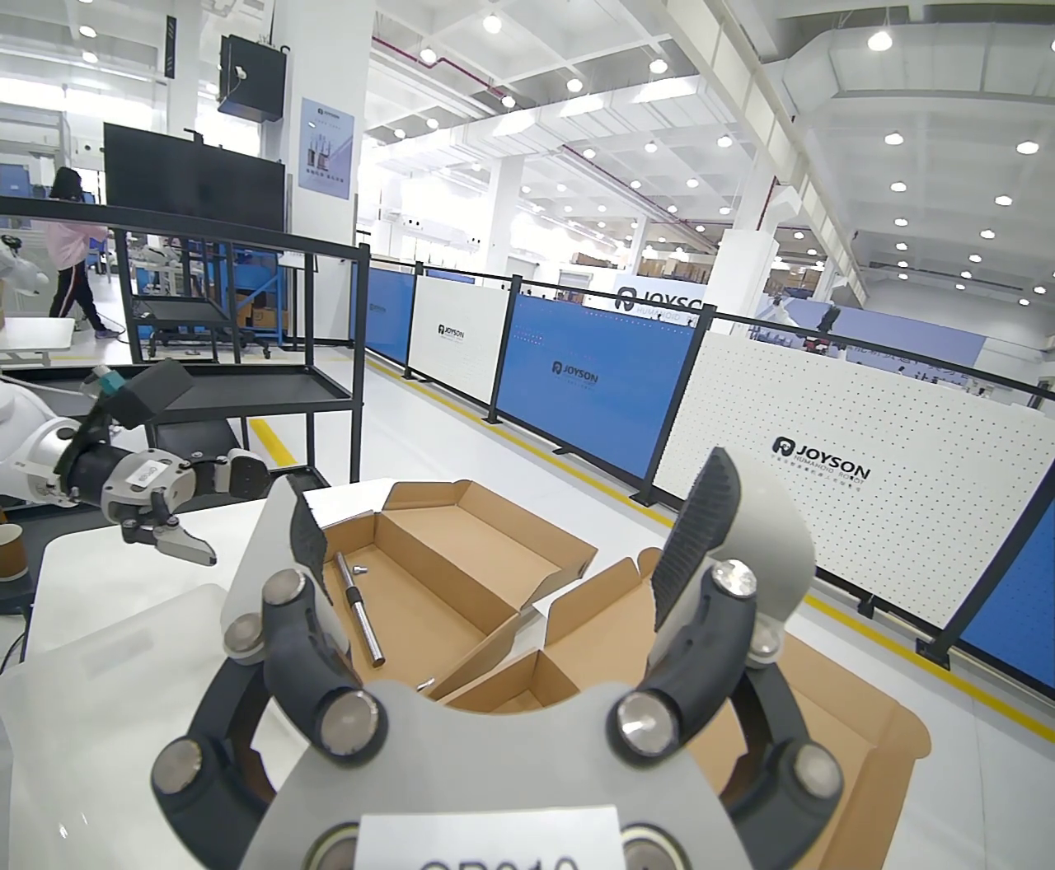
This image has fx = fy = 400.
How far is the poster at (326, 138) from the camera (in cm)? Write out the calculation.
Physical span ≈ 54.6 cm
Edges: (323, 192), (328, 107)
Span in pixels = √((328 - 323)² + (192 - 107)²) = 85 px
Depth = focal length · physical span / span in pixels = 400 · 54.6 / 85 = 256.9 cm
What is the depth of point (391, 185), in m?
5.544
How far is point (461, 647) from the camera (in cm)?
51.9
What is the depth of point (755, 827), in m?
0.055
